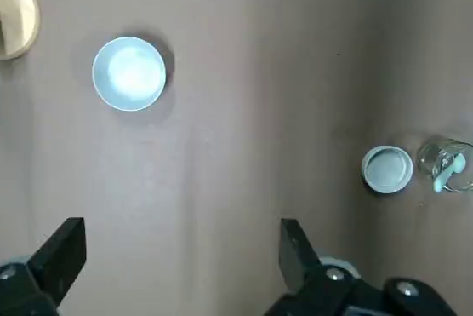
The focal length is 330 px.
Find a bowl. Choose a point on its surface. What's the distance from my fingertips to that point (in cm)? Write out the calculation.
Where the fingertips would meet: pixel (184, 223), depth: about 15.6 cm
Bowl: pixel (128, 73), depth: about 57.1 cm
Forward = object depth - fingertip depth = 57.1 - 15.6 = 41.5 cm
Right of the fingertips: about -12.0 cm
Down from the fingertips: about -12.4 cm
Distance = sqrt(forward^2 + right^2 + down^2) = sqrt(41.5^2 + (-12.0)^2 + (-12.4)^2) = 44.9 cm
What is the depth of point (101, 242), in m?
0.62
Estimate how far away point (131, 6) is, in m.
0.56
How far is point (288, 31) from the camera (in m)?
0.56
